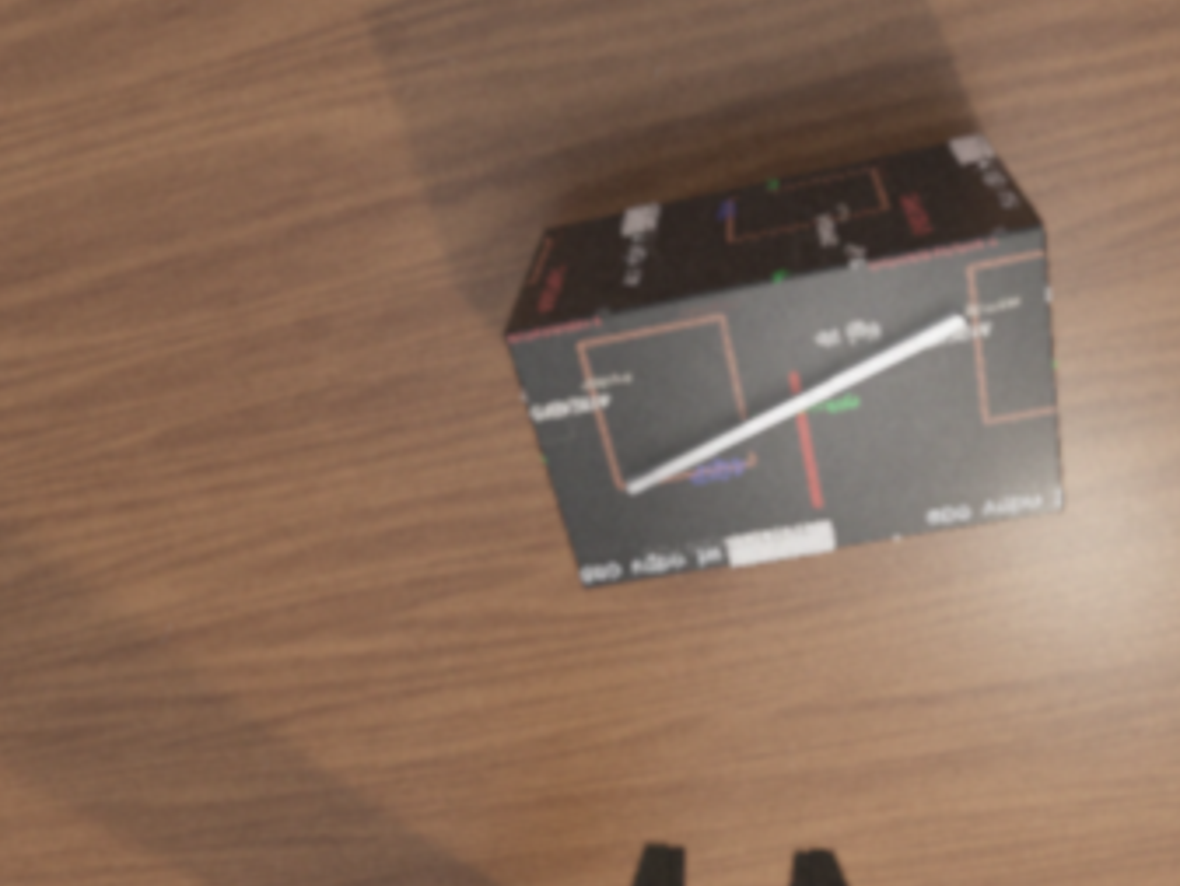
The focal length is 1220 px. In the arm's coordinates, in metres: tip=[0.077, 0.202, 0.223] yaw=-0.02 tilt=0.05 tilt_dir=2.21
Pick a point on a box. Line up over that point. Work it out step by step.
Box: pixel (772, 323)
Going straight down, the gripper lands at: (732, 335)
Error right in the picture ~ 0.008 m
Error up in the picture ~ 0.002 m
Picture right, in the arm's axes = (cos(yaw), sin(yaw)) = (cos(-0.02), sin(-0.02)) = (1.000, -0.020)
Picture up, in the arm's axes = (-sin(yaw), cos(yaw)) = (0.020, 1.000)
Move = error right * picture right + error up * picture up = 0.008 * (1.000, -0.020) + 0.002 * (0.020, 1.000) = (0.008, 0.002) m
Goal = tip + move = (0.077, 0.202) + (0.008, 0.002) = (0.085, 0.204) m
Distance to move = sqrt(0.008**2 + 0.002**2) = 0.008 m
Lined up to begin with (within 0.02 m)? 0.008 < 0.02, so yes
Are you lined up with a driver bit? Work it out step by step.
Driver bit: pixel (796, 400)
Going straight down, the gripper lands at: (732, 335)
Error right in the picture ~ 0.014 m
Error up in the picture ~ -0.013 m
Picture right, in the arm's axes = (cos(yaw), sin(yaw)) = (cos(-0.02), sin(-0.02)) = (1.000, -0.020)
Picture up, in the arm's axes = (-sin(yaw), cos(yaw)) = (0.020, 1.000)
Move = error right * picture right + error up * picture up = 0.014 * (1.000, -0.020) + (-0.013) * (0.020, 1.000) = (0.014, -0.013) m
Goal = tip + move = (0.077, 0.202) + (0.014, -0.013) = (0.091, 0.189) m
Distance to move = sqrt(0.014**2 + (-0.013)**2) = 0.019 m
Lined up (within 0.02 m)? 0.019 < 0.02, so yes
